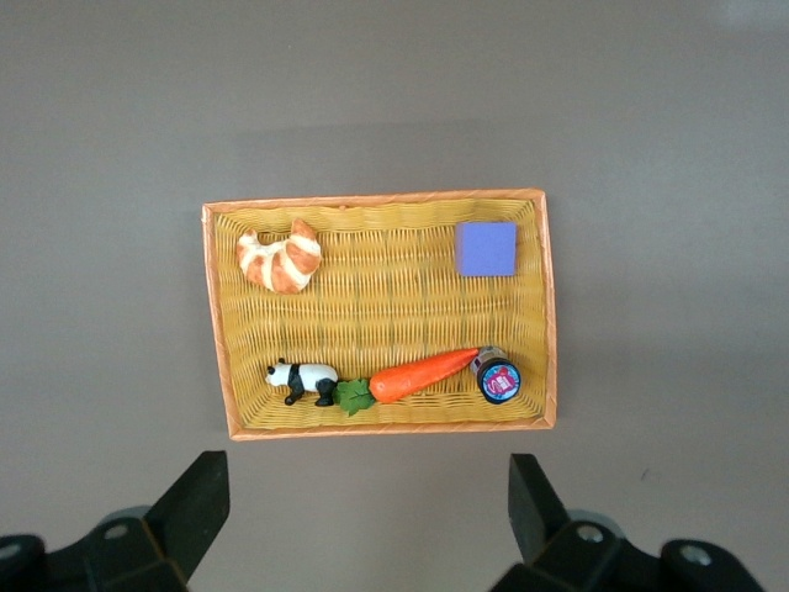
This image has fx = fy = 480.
> From the camera's viewpoint, should the purple block at <483, 243> be moved left or right to close the sideways gap to the toy panda?
Left.
> If this photo were mirrored by mistake, on which side of the purple block at <483, 243> would the toy panda appear, right or left?
Right.
